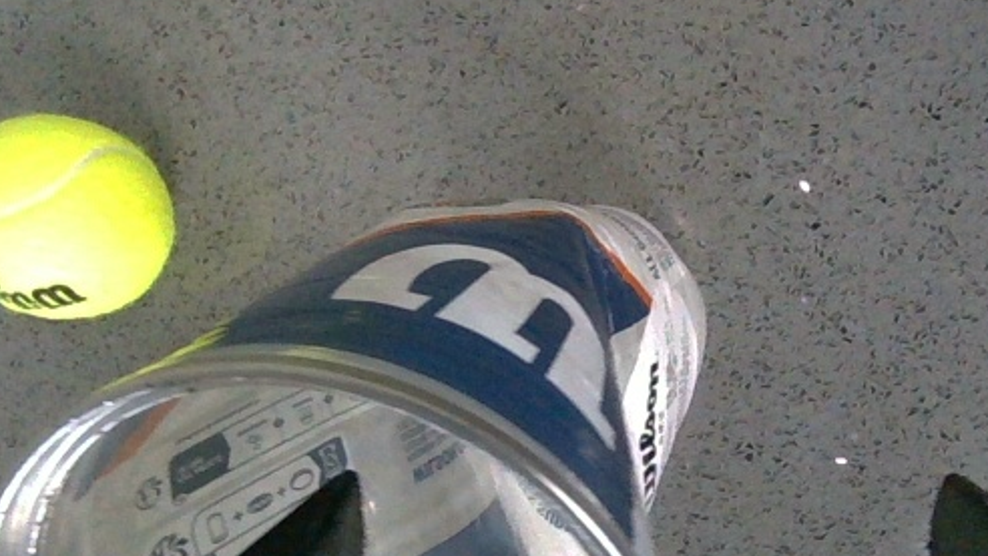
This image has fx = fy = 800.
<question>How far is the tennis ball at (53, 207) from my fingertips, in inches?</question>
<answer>8.9 inches.</answer>
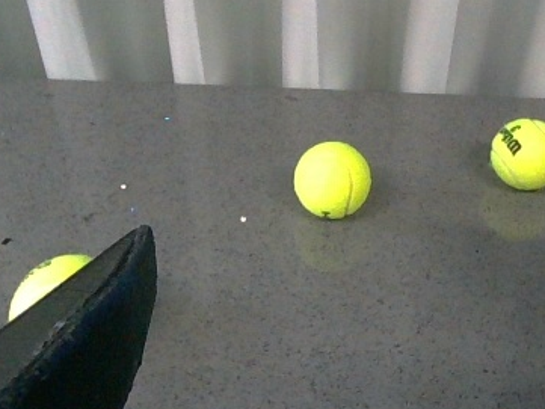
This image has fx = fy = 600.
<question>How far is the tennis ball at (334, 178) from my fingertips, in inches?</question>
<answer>16.0 inches.</answer>
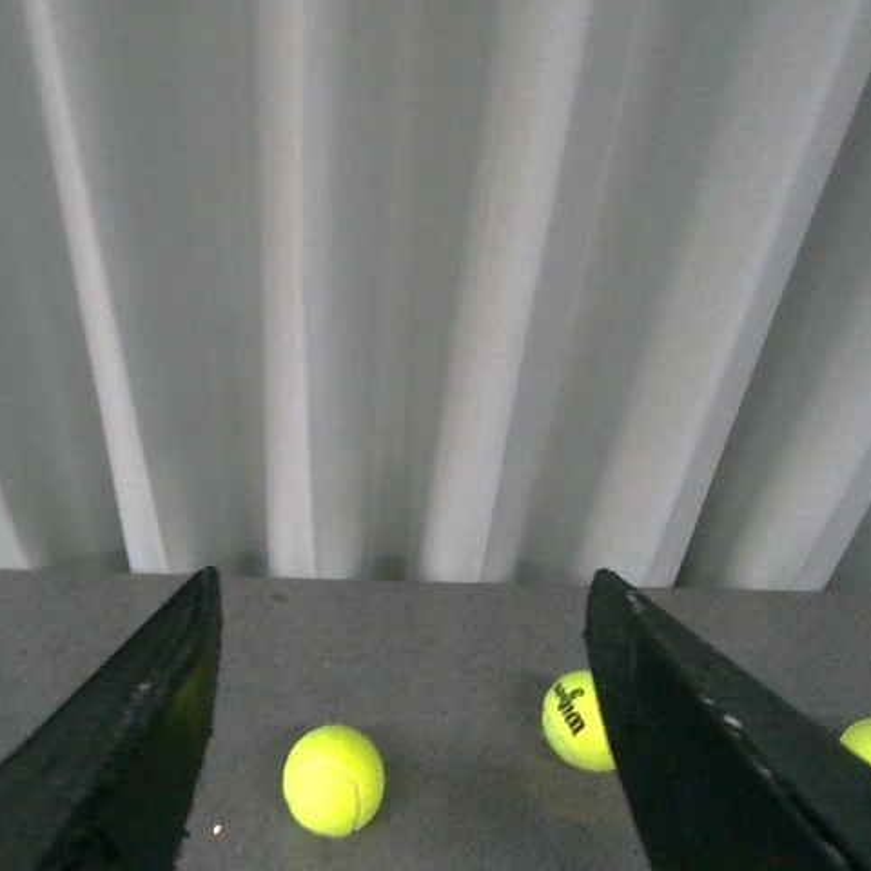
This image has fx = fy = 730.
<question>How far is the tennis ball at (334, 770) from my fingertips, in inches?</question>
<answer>15.6 inches.</answer>
